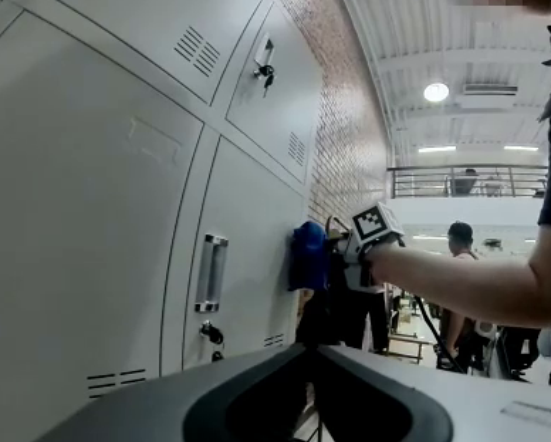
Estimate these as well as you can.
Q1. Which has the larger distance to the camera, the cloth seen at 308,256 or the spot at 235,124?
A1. cloth seen at 308,256

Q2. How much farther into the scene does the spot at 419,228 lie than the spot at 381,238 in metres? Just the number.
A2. 3.814

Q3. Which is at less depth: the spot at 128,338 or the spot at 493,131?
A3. spot at 128,338

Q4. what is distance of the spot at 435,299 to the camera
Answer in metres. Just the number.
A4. 0.274

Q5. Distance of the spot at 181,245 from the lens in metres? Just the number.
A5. 0.254

